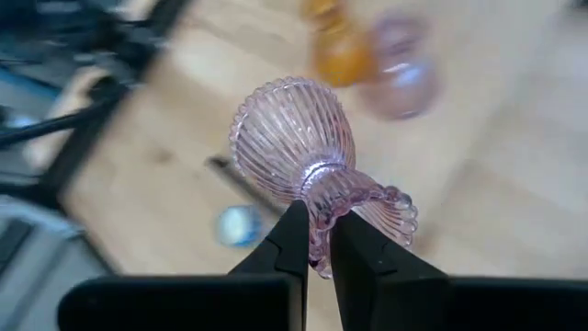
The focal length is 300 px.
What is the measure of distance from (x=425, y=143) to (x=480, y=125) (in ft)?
0.230

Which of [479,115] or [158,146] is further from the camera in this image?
[158,146]

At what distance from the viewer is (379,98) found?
0.293 metres

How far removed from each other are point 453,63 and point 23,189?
81.2 cm

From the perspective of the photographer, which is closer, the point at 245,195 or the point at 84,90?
the point at 245,195

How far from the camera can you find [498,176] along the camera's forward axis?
14.54 inches

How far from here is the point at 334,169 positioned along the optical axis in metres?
0.125

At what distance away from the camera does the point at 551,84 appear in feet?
1.219

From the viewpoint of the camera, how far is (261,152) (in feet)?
0.461

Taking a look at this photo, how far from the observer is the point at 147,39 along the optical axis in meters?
0.635

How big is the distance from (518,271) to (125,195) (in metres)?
0.643

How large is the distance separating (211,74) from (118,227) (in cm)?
34.9

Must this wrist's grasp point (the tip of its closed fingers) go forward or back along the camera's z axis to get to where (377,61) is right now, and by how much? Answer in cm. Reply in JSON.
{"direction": "forward", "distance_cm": 19.6}

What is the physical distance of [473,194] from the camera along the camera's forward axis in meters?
0.375

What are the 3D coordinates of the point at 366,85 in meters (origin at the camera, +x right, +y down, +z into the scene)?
(0.075, -0.079, 0.303)

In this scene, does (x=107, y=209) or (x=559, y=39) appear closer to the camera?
(x=559, y=39)

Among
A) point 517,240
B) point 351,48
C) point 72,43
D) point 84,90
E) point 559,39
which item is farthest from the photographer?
point 84,90

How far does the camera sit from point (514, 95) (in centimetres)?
38.4

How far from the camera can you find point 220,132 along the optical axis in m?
0.539

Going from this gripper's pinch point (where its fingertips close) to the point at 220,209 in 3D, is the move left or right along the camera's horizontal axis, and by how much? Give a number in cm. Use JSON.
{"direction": "left", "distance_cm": 13.1}

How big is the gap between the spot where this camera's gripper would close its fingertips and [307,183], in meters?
0.020

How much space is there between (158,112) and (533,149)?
2.052ft

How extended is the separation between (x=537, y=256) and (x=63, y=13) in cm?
80.5

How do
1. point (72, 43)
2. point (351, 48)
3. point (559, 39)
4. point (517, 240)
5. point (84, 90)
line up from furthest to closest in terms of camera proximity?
point (84, 90), point (72, 43), point (559, 39), point (517, 240), point (351, 48)

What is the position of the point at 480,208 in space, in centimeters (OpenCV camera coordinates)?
(23.3, 5.5, 36.9)

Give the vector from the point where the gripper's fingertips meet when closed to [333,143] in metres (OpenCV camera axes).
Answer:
(0.008, -0.028, 0.026)

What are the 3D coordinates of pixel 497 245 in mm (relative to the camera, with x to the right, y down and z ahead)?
(244, 98, 353)
